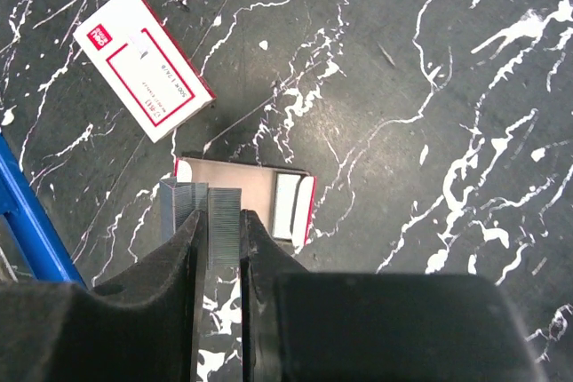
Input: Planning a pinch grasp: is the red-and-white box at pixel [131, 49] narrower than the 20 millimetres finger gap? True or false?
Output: False.
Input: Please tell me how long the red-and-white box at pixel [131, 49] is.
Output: 69 millimetres.
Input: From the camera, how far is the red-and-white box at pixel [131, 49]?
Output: 193 millimetres.
